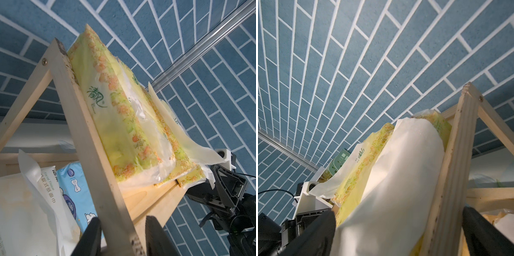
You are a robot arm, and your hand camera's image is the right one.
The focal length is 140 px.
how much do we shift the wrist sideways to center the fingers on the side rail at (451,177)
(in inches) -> right 1.6
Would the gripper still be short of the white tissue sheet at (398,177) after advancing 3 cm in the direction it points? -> No
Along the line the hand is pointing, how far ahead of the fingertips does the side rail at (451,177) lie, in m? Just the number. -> 0.016
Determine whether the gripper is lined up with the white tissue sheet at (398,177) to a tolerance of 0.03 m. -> Yes
